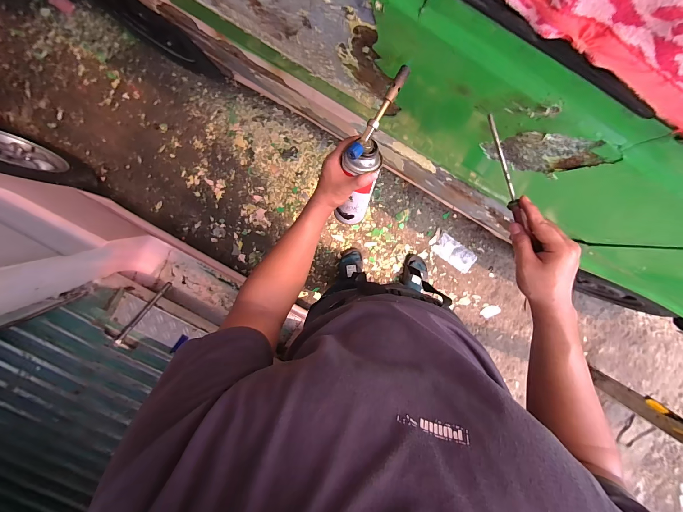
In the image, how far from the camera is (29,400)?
0.990 m

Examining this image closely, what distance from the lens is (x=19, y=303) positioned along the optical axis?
65.3 centimetres

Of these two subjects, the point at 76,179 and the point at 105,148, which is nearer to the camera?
the point at 76,179

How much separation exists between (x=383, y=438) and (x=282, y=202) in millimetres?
1245

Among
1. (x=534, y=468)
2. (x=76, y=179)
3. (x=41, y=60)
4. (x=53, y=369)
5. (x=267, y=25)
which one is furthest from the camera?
(x=41, y=60)

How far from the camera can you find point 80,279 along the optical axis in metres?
0.799

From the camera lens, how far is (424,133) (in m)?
1.151

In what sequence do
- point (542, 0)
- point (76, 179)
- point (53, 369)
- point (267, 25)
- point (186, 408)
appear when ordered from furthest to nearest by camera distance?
1. point (76, 179)
2. point (53, 369)
3. point (267, 25)
4. point (542, 0)
5. point (186, 408)

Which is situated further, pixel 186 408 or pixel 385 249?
pixel 385 249

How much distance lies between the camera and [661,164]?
889 millimetres

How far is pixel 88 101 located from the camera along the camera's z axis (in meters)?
1.277

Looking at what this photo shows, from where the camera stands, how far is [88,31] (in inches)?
49.06

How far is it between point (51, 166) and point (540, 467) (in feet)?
5.463

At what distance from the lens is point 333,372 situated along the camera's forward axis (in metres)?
0.262

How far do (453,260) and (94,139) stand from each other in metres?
1.702

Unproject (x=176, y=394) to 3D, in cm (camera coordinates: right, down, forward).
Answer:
(-14.3, 12.0, 25.5)

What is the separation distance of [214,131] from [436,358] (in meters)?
1.357

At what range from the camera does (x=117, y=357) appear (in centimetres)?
90.0

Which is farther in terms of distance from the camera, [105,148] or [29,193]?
[105,148]

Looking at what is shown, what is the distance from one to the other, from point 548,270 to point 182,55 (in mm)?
1458

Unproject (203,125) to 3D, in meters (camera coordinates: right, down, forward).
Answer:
(-0.608, -0.576, 1.301)

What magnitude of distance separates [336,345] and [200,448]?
153 millimetres

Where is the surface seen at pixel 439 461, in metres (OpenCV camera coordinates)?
(0.068, 0.142, 0.203)
